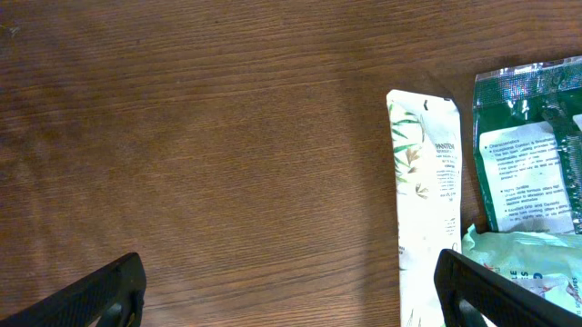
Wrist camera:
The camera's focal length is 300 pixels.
my fingertips and the green packet at (528, 95): how far apart? Use a full sentence.
Answer: The distance separating the green packet at (528, 95) from the fingertips is 238 millimetres.
What horizontal-and-vertical displacement aligns the gripper with the pale pouch at (425, 123)? Use a full sentence.
Answer: The gripper is lined up with the pale pouch at (425, 123) once it moves 90 millimetres to the right and 10 millimetres up.
Tool tip moves 71 millimetres along its heading. Still short of the pale pouch at (425, 123) afterwards? Answer yes or no.
Answer: yes
